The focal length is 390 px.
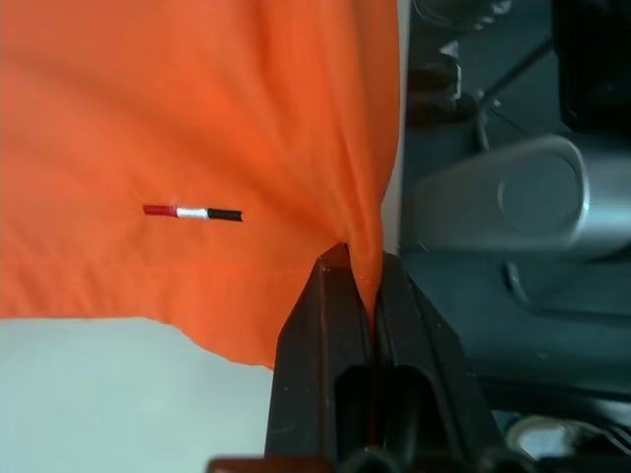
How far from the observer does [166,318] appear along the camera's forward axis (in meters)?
0.12

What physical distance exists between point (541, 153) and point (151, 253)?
0.892 ft

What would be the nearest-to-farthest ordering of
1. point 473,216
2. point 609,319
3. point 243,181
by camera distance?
point 243,181 < point 473,216 < point 609,319

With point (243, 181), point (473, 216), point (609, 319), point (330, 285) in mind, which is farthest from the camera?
point (609, 319)

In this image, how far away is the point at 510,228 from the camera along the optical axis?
11.88 inches

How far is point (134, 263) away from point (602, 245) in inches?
11.65

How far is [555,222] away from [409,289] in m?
0.25

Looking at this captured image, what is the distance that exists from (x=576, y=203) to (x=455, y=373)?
0.831 feet

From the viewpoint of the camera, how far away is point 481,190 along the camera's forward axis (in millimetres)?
329

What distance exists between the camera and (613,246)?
268 millimetres

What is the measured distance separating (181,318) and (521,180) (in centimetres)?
27.0

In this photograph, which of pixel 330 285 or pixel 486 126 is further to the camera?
pixel 486 126

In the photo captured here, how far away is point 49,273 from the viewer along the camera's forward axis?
0.453 ft

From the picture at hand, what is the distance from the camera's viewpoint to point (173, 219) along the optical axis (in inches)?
4.80

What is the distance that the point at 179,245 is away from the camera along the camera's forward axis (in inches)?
4.82

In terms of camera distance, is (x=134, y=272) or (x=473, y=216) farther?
(x=473, y=216)

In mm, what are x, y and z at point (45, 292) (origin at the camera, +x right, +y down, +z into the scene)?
(-97, 20, 140)

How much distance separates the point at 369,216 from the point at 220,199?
0.185ft

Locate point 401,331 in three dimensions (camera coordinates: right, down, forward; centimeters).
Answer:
(1.5, 1.6, 6.5)

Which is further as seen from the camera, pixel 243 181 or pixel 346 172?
pixel 243 181

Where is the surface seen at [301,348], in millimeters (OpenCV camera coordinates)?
(-2, 19, 65)

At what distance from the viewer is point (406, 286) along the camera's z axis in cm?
7.4

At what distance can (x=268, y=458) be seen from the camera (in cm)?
5.2
